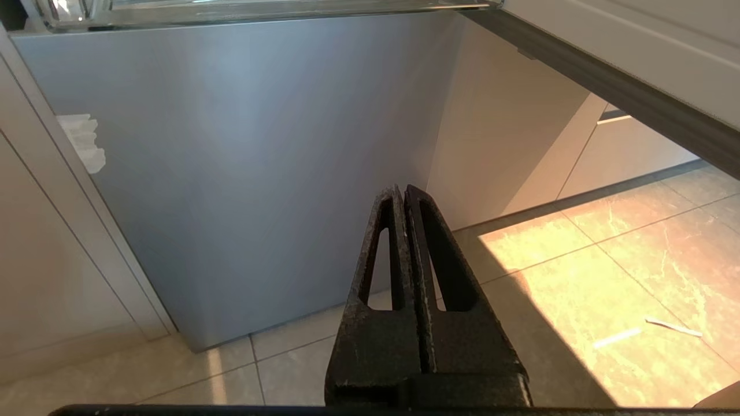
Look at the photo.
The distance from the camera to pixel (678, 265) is 50 inches.
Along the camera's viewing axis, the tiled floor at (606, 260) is 49 inches out.
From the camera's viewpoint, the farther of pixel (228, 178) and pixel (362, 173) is pixel (362, 173).
